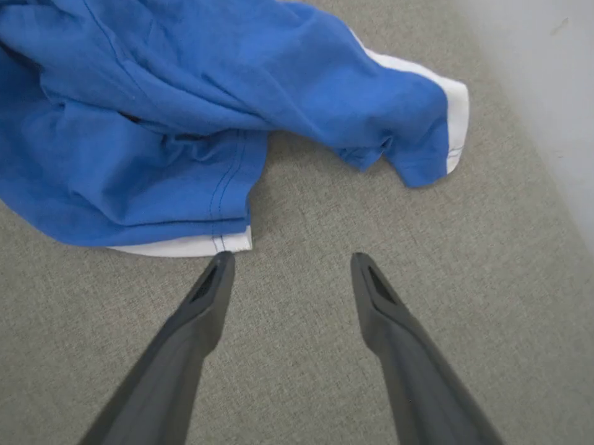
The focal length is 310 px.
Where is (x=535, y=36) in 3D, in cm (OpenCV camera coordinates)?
(24.3, -19.1, 30.3)

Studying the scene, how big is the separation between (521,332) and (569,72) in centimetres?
25.8

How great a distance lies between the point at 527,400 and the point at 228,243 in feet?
0.796

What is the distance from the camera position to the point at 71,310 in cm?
18.3

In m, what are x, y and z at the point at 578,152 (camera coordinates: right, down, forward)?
(0.299, -0.074, 0.319)

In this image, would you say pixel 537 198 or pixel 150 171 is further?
pixel 537 198

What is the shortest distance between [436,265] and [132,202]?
0.202m

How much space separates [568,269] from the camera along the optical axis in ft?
0.802

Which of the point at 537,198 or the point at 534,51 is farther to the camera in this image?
the point at 534,51

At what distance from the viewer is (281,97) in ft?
0.544

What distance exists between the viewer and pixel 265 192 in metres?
0.201

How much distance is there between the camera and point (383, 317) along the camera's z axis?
8.0cm

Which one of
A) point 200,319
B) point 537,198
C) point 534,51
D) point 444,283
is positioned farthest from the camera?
point 534,51

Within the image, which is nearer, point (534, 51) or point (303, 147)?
point (303, 147)

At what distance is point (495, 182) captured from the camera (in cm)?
24.2

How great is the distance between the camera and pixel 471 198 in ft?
0.767

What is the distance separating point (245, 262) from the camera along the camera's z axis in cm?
19.4

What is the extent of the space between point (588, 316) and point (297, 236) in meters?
0.249

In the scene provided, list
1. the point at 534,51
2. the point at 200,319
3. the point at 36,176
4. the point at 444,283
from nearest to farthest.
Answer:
the point at 200,319
the point at 36,176
the point at 444,283
the point at 534,51

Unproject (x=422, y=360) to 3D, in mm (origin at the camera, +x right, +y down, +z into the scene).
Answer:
(27, 30, 66)

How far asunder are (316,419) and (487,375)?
125 millimetres

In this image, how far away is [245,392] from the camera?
0.186 metres

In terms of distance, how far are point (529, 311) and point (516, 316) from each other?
0.042 feet
